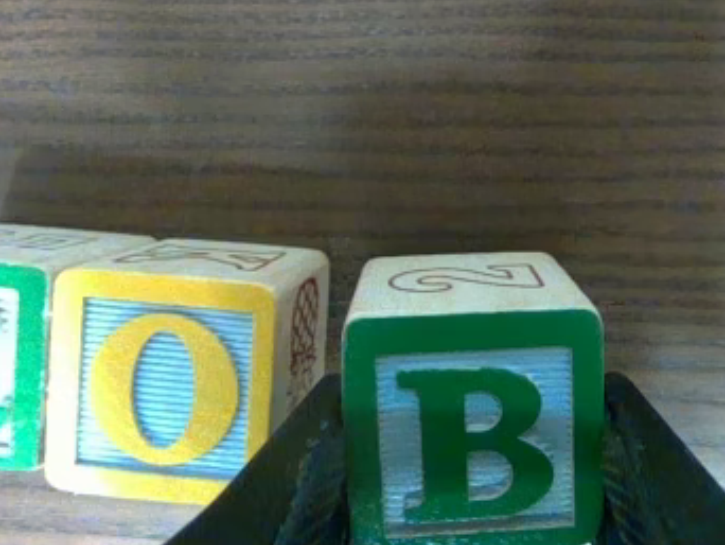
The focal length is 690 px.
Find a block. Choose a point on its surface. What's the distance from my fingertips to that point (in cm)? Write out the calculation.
Where the fingertips would meet: at (454, 418), depth ≈ 9.5 cm
Block: at (471, 329), depth ≈ 7.7 cm
Forward = object depth - fingertip depth = 7.7 - 9.5 = -1.8 cm
Right of the fingertips ≈ 0.2 cm
Down from the fingertips ≈ -1.6 cm
Straight-line distance = √(forward² + right² + down²) = √((-1.8)² + 0.2² + (-1.6)²) = 2.4 cm
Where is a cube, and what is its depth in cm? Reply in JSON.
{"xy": [189, 325], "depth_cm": 8.7}
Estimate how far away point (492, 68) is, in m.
0.114
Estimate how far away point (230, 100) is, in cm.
11.6
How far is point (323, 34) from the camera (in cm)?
11.5
